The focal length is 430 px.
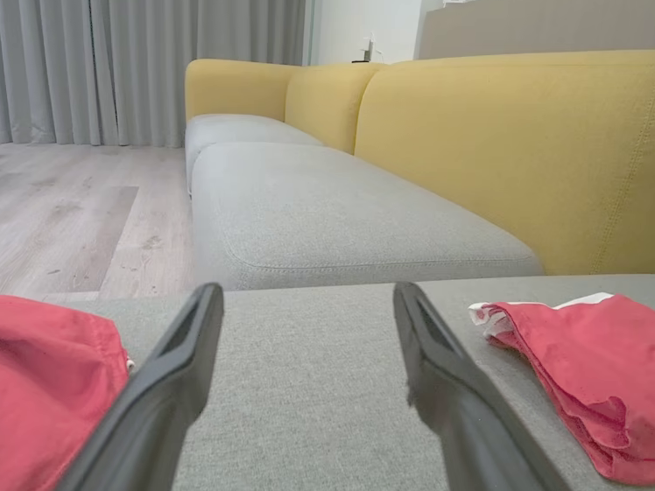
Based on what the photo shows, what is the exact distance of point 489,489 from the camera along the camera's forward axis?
6.0 centimetres

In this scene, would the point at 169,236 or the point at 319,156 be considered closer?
the point at 319,156

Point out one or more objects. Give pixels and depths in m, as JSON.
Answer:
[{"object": "folded garment", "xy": [631, 387], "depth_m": 0.258}, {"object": "yellow backrest", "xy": [552, 159], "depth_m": 0.795}]

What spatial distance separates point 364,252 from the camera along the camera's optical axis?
0.651 meters

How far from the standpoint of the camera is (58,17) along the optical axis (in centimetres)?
297.3

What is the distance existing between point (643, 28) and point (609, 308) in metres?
0.951

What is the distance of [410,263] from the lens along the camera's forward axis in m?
0.660

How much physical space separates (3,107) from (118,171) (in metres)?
1.412

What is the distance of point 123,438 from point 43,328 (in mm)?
216

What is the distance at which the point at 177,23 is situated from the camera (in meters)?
3.239

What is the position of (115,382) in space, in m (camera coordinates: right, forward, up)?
(-0.128, 0.246, -0.082)

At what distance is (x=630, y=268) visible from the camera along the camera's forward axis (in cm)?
73.1

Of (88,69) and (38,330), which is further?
(88,69)

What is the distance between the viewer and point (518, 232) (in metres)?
0.865

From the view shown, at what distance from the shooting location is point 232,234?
2.250 feet

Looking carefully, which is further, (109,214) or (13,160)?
(13,160)

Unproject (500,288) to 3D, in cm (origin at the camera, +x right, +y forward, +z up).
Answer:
(19.3, 48.5, -4.9)

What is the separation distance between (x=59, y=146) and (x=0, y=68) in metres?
0.661
